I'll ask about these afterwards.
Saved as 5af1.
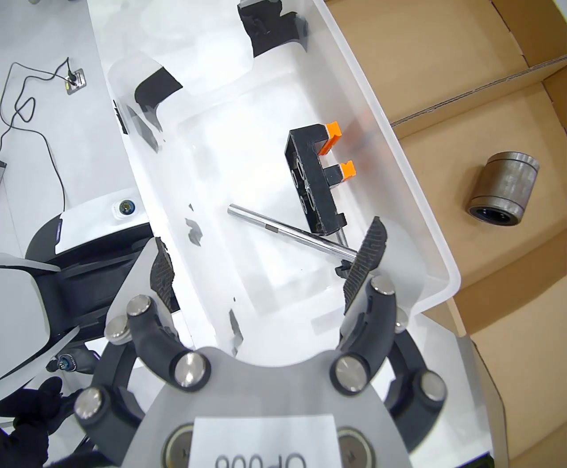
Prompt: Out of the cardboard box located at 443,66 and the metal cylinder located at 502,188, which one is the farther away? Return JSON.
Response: {"estimate": "cardboard box"}

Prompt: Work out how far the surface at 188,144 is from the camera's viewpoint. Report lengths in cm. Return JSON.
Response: {"estimate_cm": 27.5}

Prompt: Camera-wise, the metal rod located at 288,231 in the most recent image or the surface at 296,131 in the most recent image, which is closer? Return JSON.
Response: {"estimate": "surface at 296,131 in the most recent image"}

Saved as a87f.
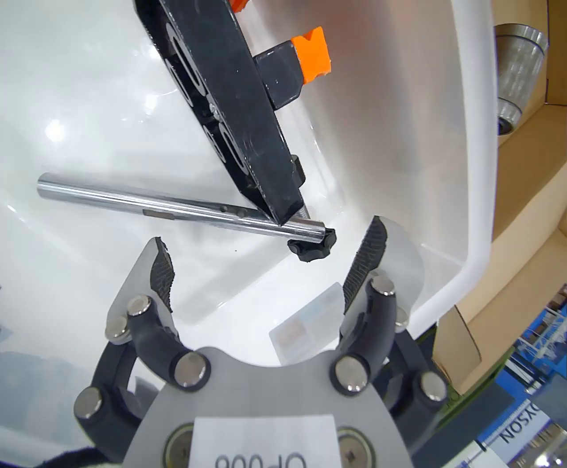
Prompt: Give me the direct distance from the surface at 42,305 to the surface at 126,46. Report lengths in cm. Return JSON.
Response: {"estimate_cm": 16.6}

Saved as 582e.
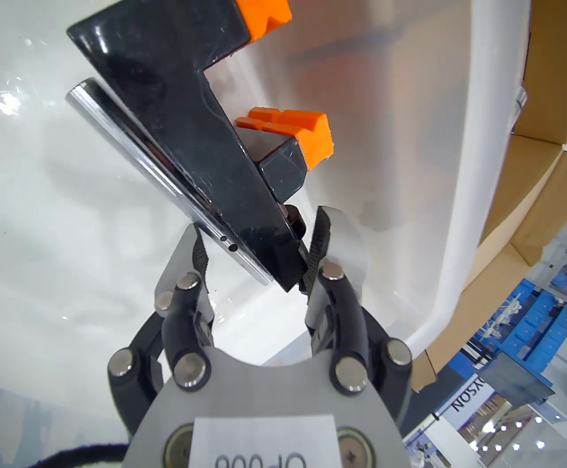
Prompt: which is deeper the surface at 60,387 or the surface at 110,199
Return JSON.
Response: {"estimate": "surface at 60,387"}

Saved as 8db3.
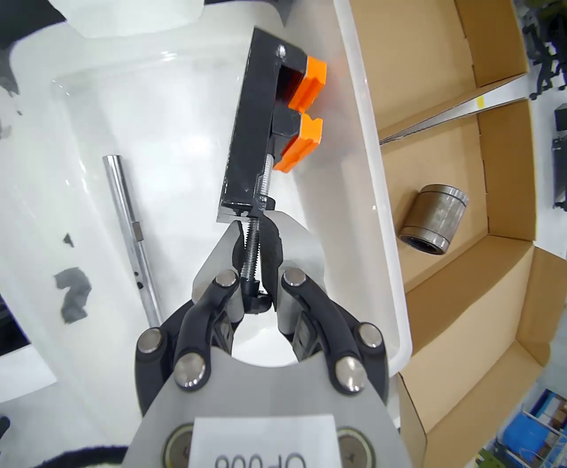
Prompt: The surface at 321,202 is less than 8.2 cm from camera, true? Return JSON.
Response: {"estimate": false}

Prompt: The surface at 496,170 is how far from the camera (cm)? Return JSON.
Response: {"estimate_cm": 30.0}

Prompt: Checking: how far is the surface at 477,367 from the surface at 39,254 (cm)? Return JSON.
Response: {"estimate_cm": 55.2}

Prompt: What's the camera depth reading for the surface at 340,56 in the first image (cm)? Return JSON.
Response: {"estimate_cm": 18.4}

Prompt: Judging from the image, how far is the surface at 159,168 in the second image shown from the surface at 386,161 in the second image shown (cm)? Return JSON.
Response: {"estimate_cm": 13.5}

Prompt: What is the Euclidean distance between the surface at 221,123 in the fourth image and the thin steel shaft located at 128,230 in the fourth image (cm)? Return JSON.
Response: {"estimate_cm": 11.8}

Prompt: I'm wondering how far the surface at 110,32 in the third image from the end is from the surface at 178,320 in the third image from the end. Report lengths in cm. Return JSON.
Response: {"estimate_cm": 18.7}

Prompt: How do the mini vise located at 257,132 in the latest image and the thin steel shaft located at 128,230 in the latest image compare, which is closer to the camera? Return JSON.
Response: {"estimate": "mini vise"}

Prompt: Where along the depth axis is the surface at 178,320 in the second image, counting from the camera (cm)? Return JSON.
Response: {"estimate_cm": 17.3}

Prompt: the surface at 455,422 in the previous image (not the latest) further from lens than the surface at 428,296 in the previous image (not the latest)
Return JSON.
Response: {"estimate": true}

